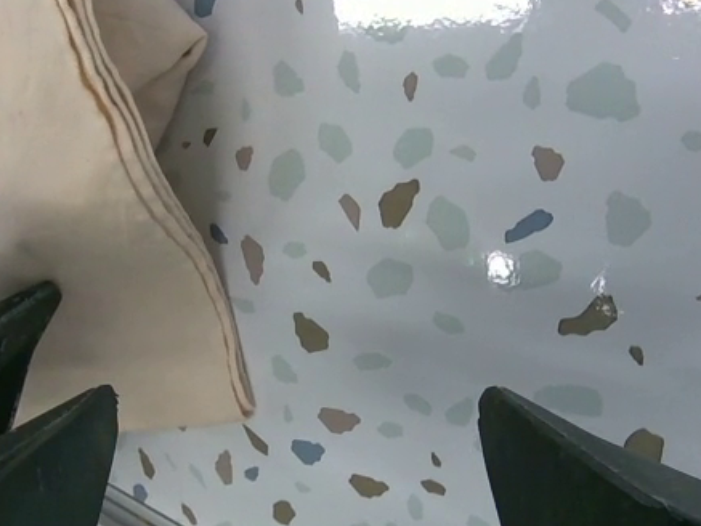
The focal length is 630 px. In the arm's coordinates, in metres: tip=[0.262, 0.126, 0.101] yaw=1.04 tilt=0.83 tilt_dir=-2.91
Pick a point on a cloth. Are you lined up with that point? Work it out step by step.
Cloth: pixel (36, 55)
Going straight down, the gripper lands at: (459, 312)
Gap right in the picture ≈ -0.139 m
Gap up in the picture ≈ 0.087 m
Picture right, in the arm's axes = (cos(yaw), sin(yaw)) = (cos(1.04), sin(1.04)) = (0.506, 0.862)
Picture up, in the arm's axes = (-sin(yaw), cos(yaw)) = (-0.862, 0.506)
Move = gap right * picture right + gap up * picture up = -0.139 * (0.506, 0.862) + 0.087 * (-0.862, 0.506) = (-0.145, -0.076) m
Target = tip + move = (0.262, 0.126) + (-0.145, -0.076) = (0.117, 0.050) m
Length of the move = sqrt((-0.145)^2 + (-0.076)^2) = 0.164 m
Lined up (within 0.02 m)? 0.164 >= 0.02, so no
